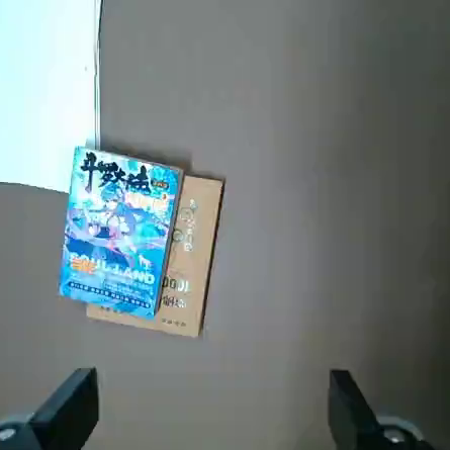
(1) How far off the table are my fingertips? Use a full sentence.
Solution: The tool tip's height over the table is 0.403 metres.
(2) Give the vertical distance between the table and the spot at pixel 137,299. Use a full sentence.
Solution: Measured up from the table, the spot at pixel 137,299 is at 0.035 metres.
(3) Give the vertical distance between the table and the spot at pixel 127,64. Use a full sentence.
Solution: Relative to the table, the height of the spot at pixel 127,64 is 0.000 metres.
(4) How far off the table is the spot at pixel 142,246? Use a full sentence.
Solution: Measured up from the table, the spot at pixel 142,246 is at 0.036 metres.
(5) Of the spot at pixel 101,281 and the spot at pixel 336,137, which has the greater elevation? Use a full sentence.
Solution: Of the spot at pixel 101,281 and the spot at pixel 336,137, the spot at pixel 101,281 is higher.
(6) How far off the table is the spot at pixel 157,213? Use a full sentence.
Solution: The spot at pixel 157,213 is 0.039 metres above the table.
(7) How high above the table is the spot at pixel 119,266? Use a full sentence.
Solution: The spot at pixel 119,266 is 0.034 metres above the table.
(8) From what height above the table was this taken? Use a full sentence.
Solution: The lens's height over the table is 0.541 metres.
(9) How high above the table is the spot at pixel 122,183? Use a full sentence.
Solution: Relative to the table, the height of the spot at pixel 122,183 is 0.035 metres.
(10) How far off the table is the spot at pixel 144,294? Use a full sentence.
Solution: Relative to the table, the height of the spot at pixel 144,294 is 0.035 metres.
